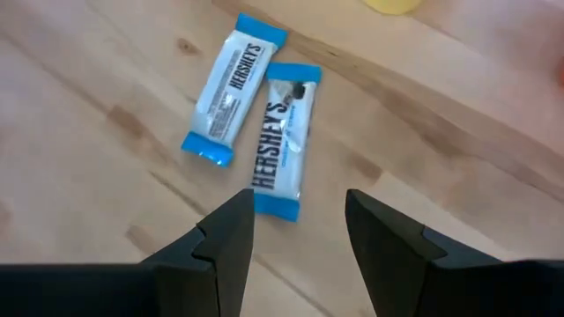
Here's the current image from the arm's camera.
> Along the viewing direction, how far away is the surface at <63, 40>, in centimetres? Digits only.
21.7
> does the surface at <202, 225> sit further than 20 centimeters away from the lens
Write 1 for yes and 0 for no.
0
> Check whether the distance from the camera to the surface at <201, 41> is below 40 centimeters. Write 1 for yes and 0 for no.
1
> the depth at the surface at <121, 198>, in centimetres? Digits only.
19.2
